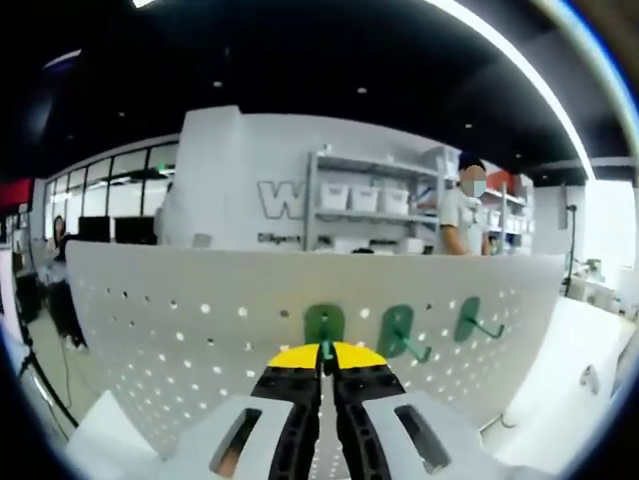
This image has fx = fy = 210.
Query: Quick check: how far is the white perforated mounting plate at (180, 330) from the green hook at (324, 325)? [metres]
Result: 0.103 metres
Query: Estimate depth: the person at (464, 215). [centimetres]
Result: I'd say 122.2 centimetres.
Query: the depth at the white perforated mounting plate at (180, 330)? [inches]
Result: Roughly 4.6 inches.
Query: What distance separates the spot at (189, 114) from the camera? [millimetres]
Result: Depth: 1970 millimetres.
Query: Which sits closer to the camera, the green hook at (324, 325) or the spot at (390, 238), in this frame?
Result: That would be the green hook at (324, 325).
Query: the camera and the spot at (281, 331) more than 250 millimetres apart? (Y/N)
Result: N.
